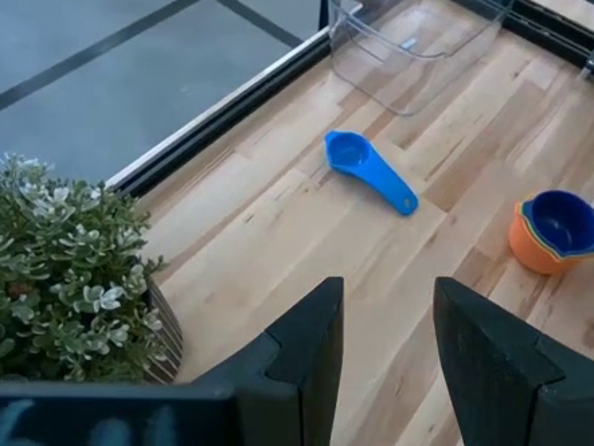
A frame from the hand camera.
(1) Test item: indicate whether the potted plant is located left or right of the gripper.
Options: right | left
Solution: left
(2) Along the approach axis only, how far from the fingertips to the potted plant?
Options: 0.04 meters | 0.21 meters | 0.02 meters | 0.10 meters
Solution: 0.10 meters
